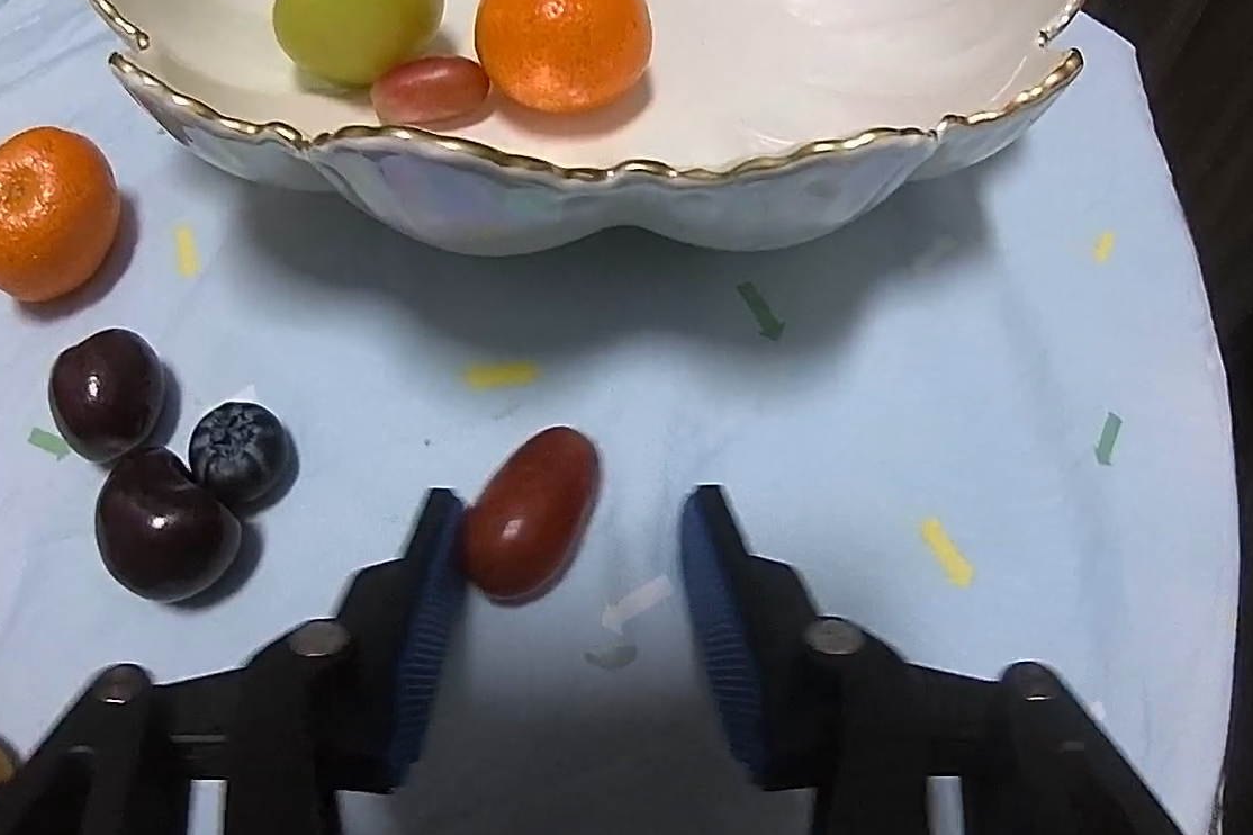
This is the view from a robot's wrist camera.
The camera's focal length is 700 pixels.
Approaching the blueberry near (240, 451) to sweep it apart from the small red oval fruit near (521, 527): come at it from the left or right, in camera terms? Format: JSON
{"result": "right"}
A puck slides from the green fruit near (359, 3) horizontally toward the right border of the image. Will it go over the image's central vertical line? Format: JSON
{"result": "yes"}
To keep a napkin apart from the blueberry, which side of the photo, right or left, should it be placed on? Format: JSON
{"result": "right"}
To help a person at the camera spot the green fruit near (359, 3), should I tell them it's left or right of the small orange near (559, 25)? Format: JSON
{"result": "left"}
